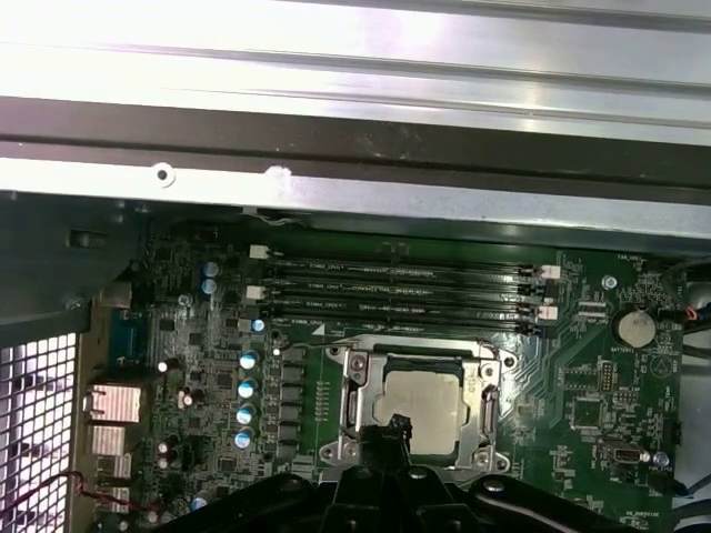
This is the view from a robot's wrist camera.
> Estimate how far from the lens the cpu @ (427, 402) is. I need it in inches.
The cpu @ (427, 402) lies at roughly 9.1 inches from the camera.
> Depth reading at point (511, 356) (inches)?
The picture puts point (511, 356) at a depth of 9.4 inches.
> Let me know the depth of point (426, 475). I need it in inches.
The z-distance from the camera to point (426, 475) is 4.4 inches.
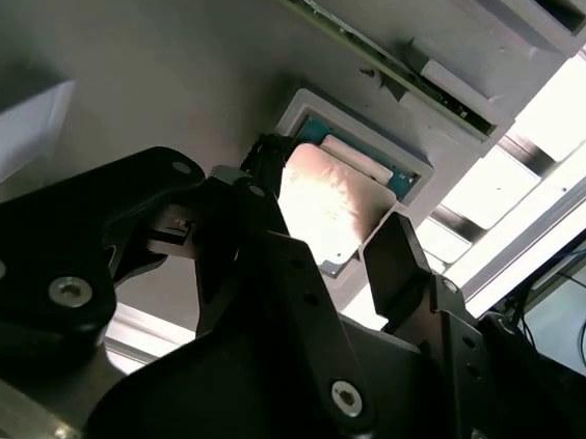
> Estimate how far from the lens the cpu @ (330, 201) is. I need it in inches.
The cpu @ (330, 201) lies at roughly 5.9 inches from the camera.
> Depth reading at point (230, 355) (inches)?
The picture puts point (230, 355) at a depth of 2.9 inches.
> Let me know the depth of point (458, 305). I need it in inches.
The z-distance from the camera to point (458, 305) is 4.6 inches.
